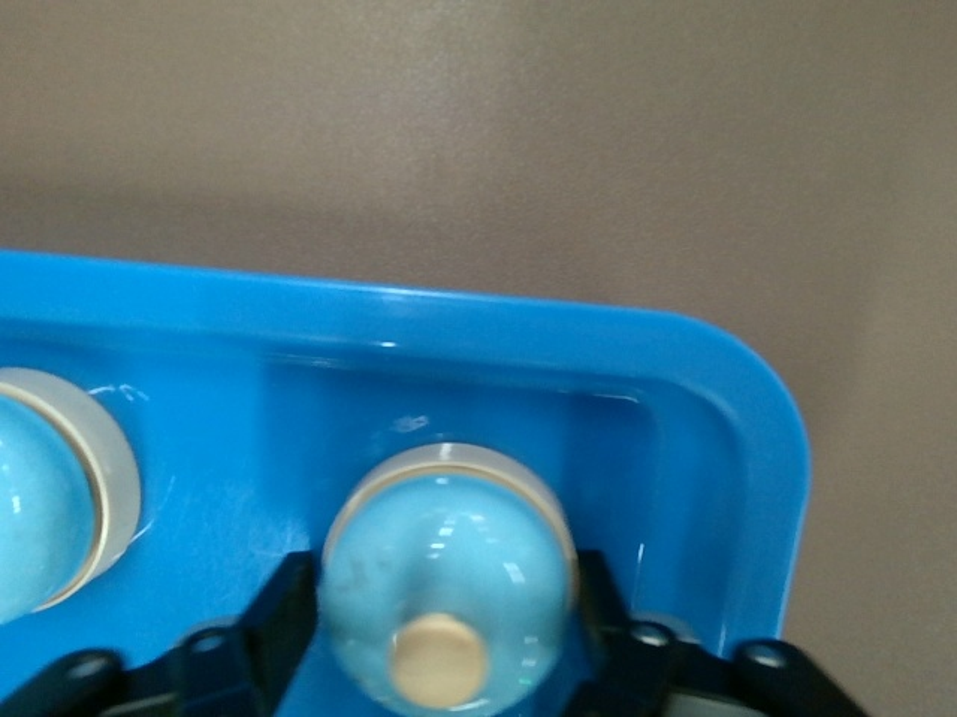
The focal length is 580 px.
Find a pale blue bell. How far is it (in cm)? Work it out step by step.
Location: (449, 523)
Endpoints: (320, 579), (579, 579)
Size in pixels = 579 - 320 = 259 px
Physical size ≈ 5.8 cm
Depth = focal length × physical size / size in pixels = 580 × 5.8 / 259 = 13.0 cm
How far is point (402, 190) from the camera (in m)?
0.14
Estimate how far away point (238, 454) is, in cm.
15.7
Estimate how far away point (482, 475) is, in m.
0.13
